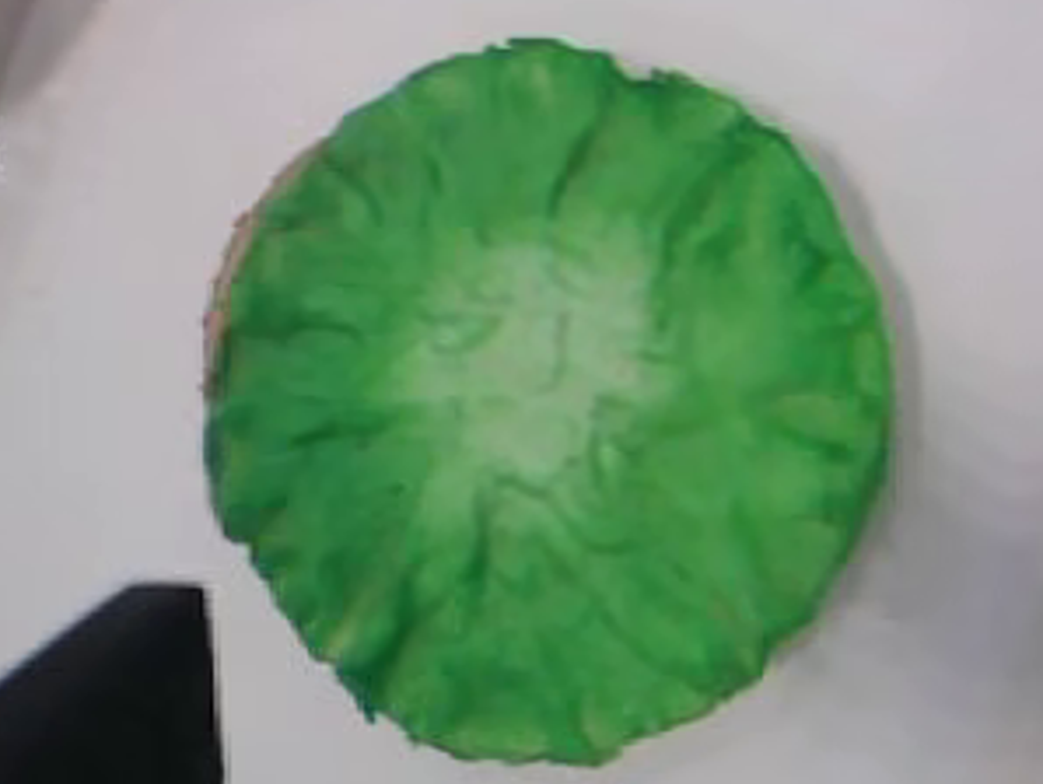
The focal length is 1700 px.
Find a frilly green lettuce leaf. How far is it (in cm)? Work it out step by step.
Pixel: (554, 397)
Edges: (356, 114), (752, 683)
Size in pixels = √((752 - 356)² + (683 - 114)²) = 693 px
True size ≈ 12.0 cm
Depth = focal length × true size / size in pixels = 1700 × 12.0 / 693 = 29.4 cm
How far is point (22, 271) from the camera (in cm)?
32.6
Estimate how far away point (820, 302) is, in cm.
29.0
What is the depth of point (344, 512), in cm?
29.7
